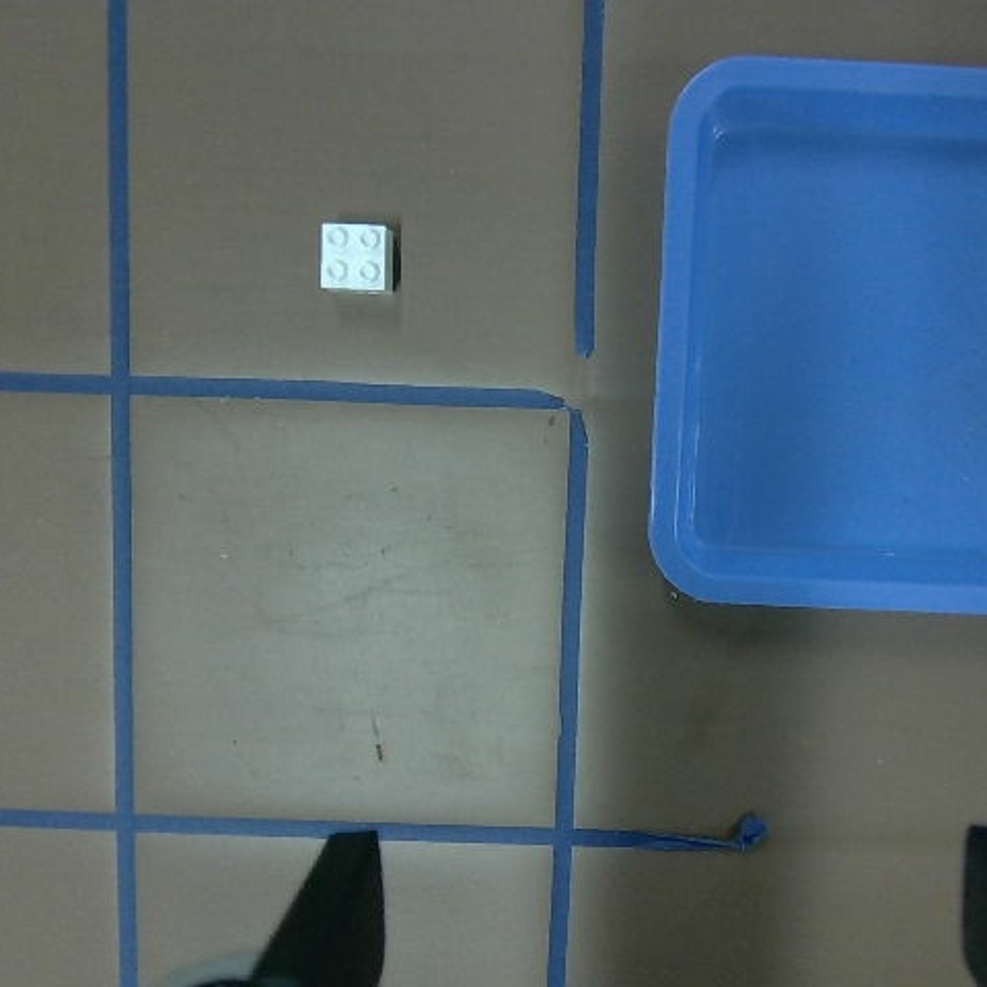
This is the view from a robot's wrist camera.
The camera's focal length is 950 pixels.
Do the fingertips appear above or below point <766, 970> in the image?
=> above
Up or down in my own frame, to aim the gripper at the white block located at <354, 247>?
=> up
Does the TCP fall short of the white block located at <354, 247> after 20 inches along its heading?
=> no
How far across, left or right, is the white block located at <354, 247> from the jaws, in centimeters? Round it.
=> 14 left
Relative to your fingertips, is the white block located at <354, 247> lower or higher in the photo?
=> higher
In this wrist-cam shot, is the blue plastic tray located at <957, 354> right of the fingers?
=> yes
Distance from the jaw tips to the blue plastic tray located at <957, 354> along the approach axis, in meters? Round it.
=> 0.36
